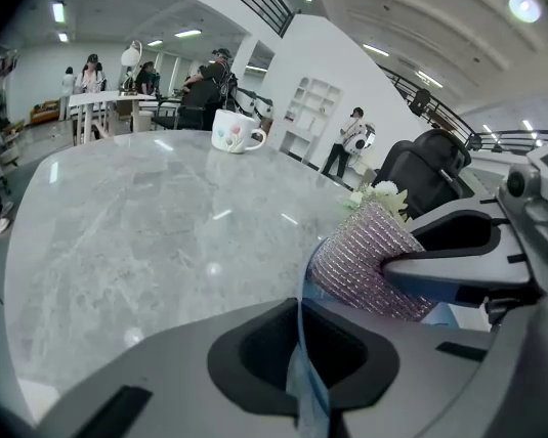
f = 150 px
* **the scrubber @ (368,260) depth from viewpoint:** 102 millimeters
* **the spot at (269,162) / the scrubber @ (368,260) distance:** 374 millimeters
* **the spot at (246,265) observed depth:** 143 millimeters
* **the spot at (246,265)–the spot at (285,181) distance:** 243 millimeters
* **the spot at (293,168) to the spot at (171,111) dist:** 1998 millimeters
